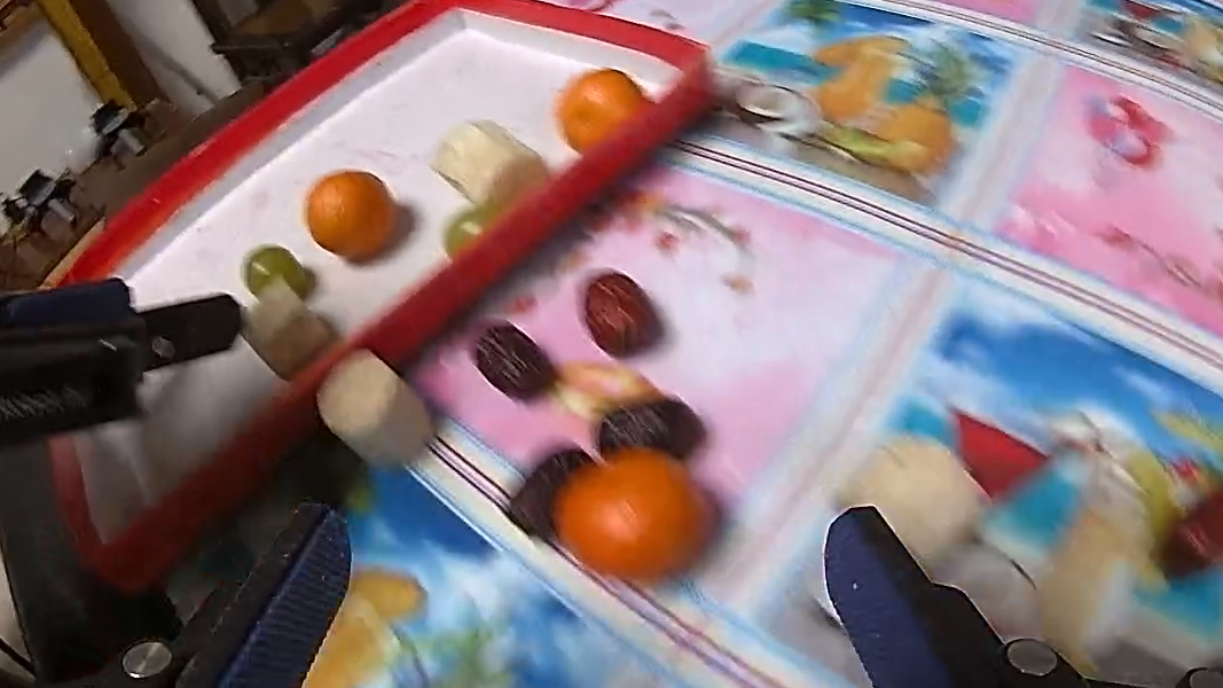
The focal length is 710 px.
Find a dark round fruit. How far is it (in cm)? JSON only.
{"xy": [510, 359], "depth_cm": 20.7}
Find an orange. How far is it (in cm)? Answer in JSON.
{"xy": [632, 515], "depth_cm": 15.3}
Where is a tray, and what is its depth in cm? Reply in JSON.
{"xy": [460, 54], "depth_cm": 37.0}
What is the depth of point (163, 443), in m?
0.239
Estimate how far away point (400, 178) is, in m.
0.303
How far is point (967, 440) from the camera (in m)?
0.168
